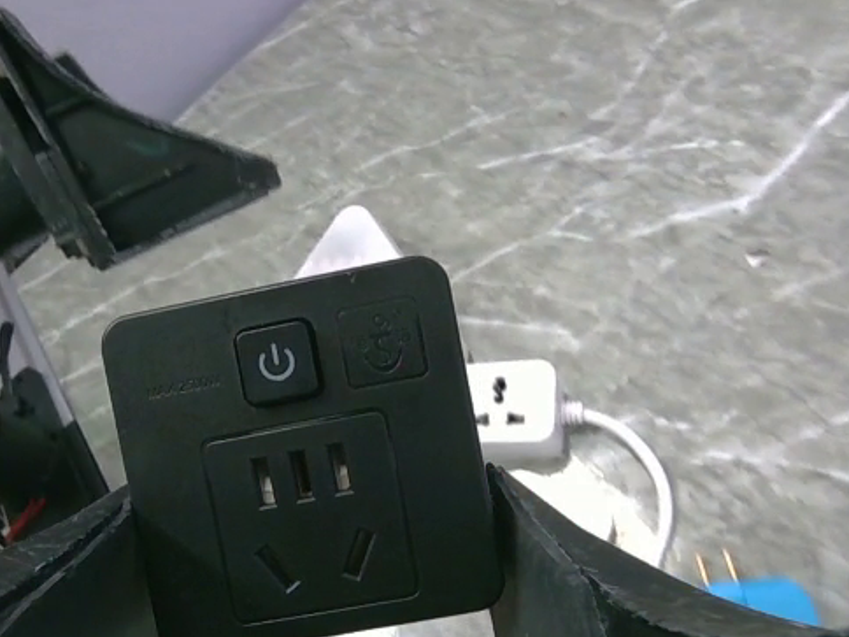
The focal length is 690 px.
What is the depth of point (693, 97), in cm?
45.4
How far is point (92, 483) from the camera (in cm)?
52.5
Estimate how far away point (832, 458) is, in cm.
33.7
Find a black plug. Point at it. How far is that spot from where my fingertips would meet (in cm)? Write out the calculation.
Where the fingertips would meet: at (328, 482), depth ≈ 14.9 cm
Black plug: at (295, 416), depth ≈ 11.2 cm
Ahead = object depth − fingertip depth = 11.2 − 14.9 = -3.7 cm
Right of the fingertips ≈ -0.4 cm
Down from the fingertips ≈ -1.5 cm
Straight-line distance = √(ahead² + right² + down²) = √((-3.7)² + (-0.4)² + (-1.5)²) = 4.0 cm
